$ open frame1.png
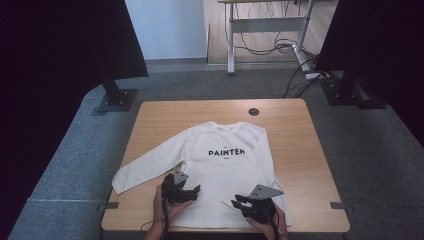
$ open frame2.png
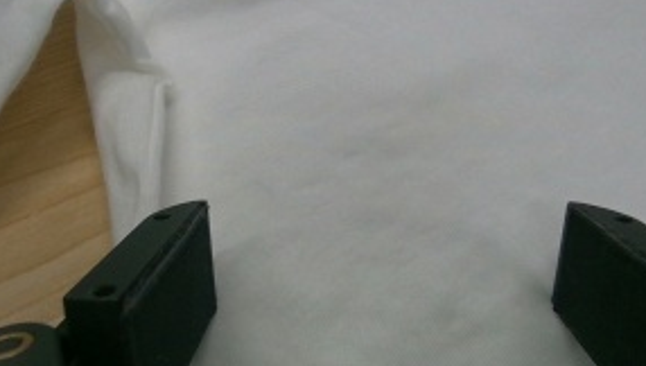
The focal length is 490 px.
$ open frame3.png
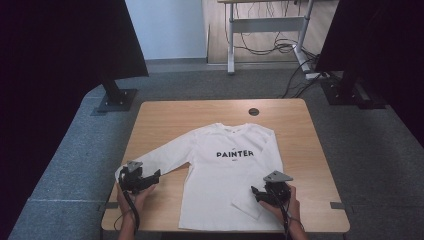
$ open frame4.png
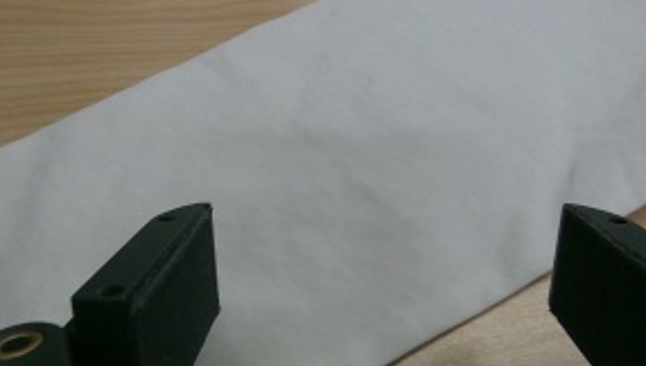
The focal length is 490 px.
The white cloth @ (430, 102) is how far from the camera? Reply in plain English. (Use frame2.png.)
Its depth is about 4.9 inches.
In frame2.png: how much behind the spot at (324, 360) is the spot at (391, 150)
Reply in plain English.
1.0 inches, approximately.
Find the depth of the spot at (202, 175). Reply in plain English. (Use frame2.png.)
That's 4.2 inches.
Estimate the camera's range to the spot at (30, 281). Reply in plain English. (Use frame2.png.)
Looks like 4.2 inches.
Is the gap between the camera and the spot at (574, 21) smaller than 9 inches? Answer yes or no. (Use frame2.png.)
yes
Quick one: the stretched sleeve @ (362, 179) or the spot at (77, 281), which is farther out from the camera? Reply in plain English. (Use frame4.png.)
I think the stretched sleeve @ (362, 179).
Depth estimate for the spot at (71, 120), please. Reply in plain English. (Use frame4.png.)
The spot at (71, 120) sits about 6.0 inches away.
